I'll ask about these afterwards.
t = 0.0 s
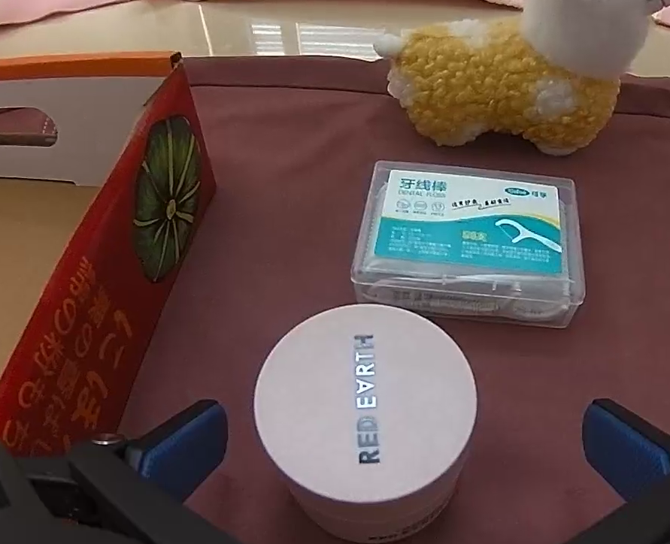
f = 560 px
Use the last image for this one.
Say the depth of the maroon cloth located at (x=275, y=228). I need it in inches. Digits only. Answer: 9.0
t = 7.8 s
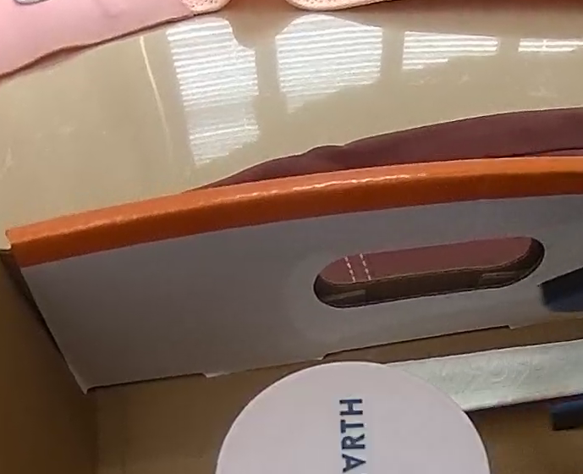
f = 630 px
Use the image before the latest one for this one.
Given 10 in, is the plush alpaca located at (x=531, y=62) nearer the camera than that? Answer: Yes
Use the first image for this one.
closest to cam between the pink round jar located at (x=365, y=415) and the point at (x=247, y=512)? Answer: pink round jar located at (x=365, y=415)
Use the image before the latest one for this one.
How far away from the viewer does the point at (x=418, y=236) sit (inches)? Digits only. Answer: 7.7
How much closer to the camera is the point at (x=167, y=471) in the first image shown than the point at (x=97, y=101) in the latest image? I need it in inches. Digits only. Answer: 7.2
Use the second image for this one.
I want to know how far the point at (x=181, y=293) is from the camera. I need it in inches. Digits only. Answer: 6.5
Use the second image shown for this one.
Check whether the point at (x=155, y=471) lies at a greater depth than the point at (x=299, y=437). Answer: Yes
